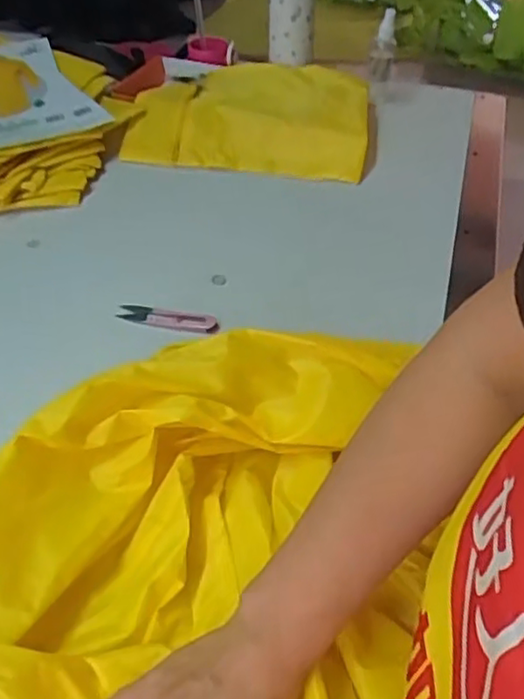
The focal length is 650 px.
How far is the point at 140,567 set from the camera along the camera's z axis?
455 millimetres

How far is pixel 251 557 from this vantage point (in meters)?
0.463

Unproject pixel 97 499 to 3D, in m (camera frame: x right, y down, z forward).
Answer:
(-0.118, 0.107, 0.475)

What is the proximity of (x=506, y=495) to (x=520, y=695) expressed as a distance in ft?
0.232

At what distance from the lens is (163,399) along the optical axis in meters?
0.484

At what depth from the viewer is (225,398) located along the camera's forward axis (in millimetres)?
488

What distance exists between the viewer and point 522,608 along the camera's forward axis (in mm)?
216

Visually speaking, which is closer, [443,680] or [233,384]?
[443,680]

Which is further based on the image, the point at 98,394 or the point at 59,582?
the point at 98,394

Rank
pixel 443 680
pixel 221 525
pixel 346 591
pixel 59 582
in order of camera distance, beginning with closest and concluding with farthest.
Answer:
1. pixel 443 680
2. pixel 346 591
3. pixel 59 582
4. pixel 221 525

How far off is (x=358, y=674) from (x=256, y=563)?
0.332 ft

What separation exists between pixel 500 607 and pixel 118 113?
0.844 meters

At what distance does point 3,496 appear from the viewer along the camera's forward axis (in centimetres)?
44.4

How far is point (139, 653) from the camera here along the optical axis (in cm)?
41.1

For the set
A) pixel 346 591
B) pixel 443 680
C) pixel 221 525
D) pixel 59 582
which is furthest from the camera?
pixel 221 525

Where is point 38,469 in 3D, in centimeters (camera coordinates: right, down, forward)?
(-15.4, 8.3, 46.0)

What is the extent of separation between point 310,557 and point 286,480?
11.5cm

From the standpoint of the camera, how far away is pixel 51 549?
1.444 ft

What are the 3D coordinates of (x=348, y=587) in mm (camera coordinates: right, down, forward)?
(49, 133, 369)

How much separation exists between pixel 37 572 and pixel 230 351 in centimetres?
19.6

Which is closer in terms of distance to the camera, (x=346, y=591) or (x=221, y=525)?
(x=346, y=591)

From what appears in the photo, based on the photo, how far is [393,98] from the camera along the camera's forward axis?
3.473 ft

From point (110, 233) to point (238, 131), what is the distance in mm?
230
